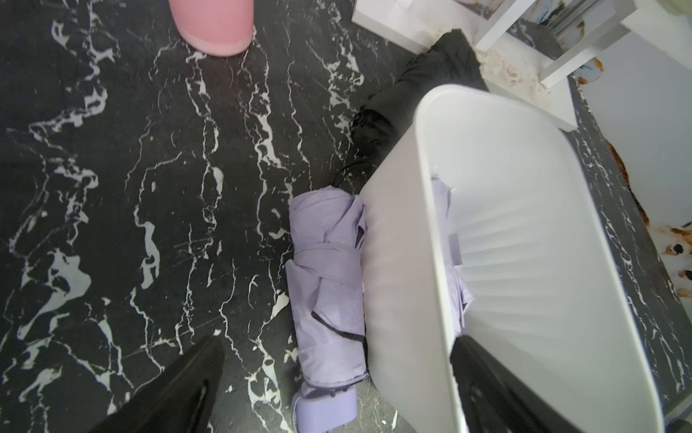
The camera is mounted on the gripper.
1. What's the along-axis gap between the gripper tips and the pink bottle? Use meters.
0.23
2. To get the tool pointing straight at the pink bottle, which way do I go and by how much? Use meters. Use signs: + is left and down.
(0.12, -0.14)
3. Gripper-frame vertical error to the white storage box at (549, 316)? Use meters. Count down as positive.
0.09
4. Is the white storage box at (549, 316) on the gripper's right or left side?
right
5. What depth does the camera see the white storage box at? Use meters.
0.21
